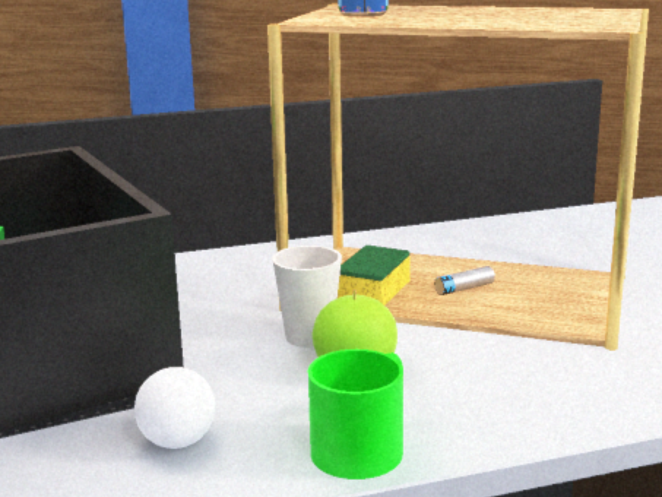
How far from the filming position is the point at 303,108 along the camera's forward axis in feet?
4.747

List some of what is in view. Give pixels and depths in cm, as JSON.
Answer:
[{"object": "mug", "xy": [355, 420], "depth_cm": 74.1}, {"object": "cup", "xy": [304, 288], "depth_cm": 95.0}, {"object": "ball", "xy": [174, 408], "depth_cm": 77.2}]

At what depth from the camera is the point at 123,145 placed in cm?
138.7

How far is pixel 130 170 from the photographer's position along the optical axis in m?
1.403

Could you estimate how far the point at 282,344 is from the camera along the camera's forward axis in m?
0.990

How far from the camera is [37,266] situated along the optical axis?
2.651ft

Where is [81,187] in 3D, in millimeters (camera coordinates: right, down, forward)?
(-281, -68, 1075)

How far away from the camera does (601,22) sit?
931mm

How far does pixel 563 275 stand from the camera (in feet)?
3.717

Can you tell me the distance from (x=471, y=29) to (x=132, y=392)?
46.6cm

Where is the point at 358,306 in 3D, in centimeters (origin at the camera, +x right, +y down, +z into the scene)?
(2.6, 5.4, 89.3)

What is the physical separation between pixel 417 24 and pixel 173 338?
15.33 inches

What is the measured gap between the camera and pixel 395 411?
2.477ft

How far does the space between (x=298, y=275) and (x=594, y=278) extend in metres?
0.384
